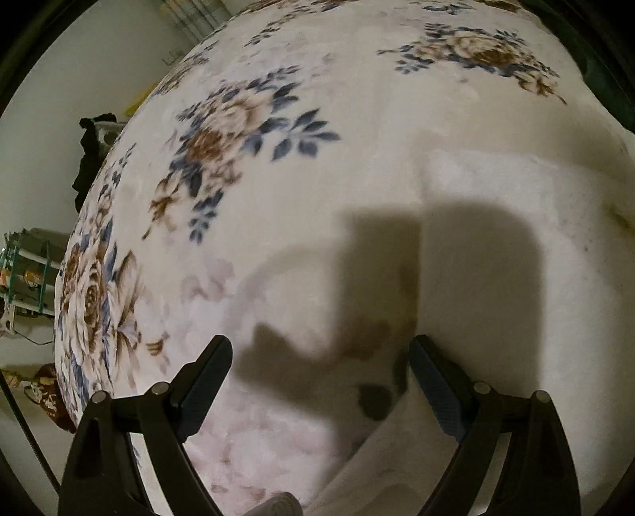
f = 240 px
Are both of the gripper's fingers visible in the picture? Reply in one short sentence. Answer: Yes, both gripper fingers are visible.
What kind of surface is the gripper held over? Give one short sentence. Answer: It is held over soft, pale fabric with a flower pattern.
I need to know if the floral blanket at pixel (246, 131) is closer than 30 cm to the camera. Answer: Yep
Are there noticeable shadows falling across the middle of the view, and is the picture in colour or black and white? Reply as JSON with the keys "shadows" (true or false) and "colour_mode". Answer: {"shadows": true, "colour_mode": "colour"}
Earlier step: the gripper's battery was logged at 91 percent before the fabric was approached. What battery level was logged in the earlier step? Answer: 91 percent
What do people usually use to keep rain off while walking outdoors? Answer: An umbrella or a raincoat
